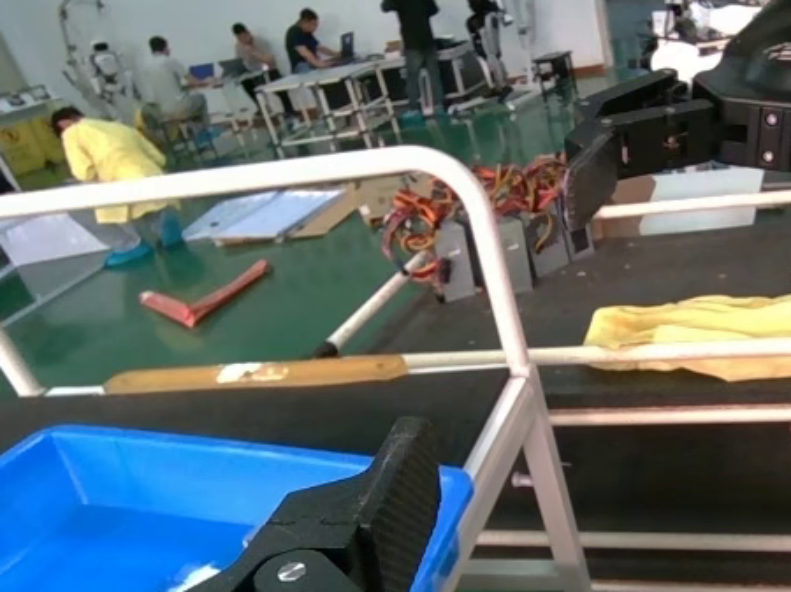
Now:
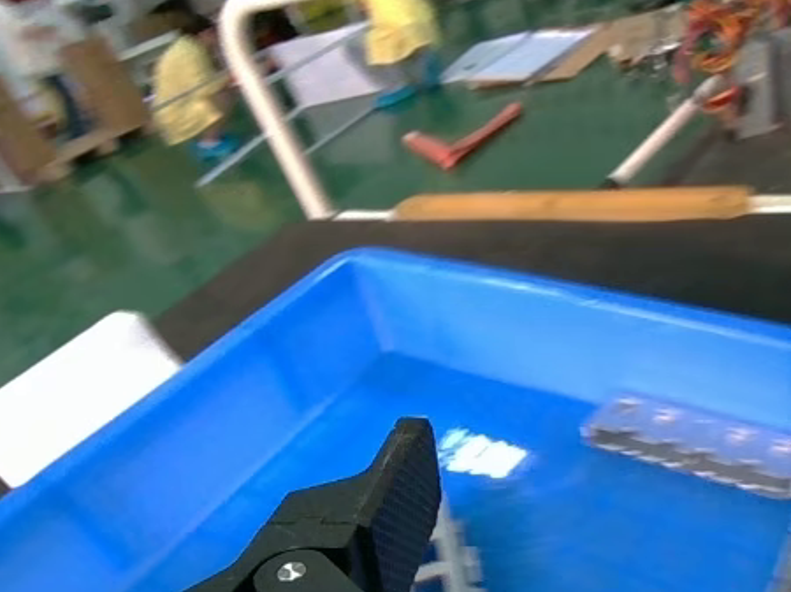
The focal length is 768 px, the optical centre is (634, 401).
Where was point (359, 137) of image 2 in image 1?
[86, 296]
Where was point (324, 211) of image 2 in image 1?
[32, 389]
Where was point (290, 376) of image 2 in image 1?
out of view
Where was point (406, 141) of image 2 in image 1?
[143, 299]
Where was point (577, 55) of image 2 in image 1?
[328, 213]
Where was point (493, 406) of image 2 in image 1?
[183, 536]
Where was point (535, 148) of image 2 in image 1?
[284, 303]
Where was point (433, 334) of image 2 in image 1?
[124, 487]
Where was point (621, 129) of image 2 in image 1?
[372, 282]
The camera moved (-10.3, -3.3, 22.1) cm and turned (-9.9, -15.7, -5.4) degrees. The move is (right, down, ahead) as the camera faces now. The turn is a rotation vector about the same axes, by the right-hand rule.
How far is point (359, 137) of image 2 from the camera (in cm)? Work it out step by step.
Same point in image 1: (86, 296)
Lens distortion: small
Without the rotation = (86, 296) rotated by (9.9, 15.7, 5.4) degrees = (359, 142)
Shift in y = 142 - 137 = 5 px, too small to triangulate
Depth by eye ≈ 433.6 cm
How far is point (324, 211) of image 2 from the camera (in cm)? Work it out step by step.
Same point in image 1: (32, 389)
Lens distortion: too large to triangulate
Depth by eye ≈ 86.8 cm
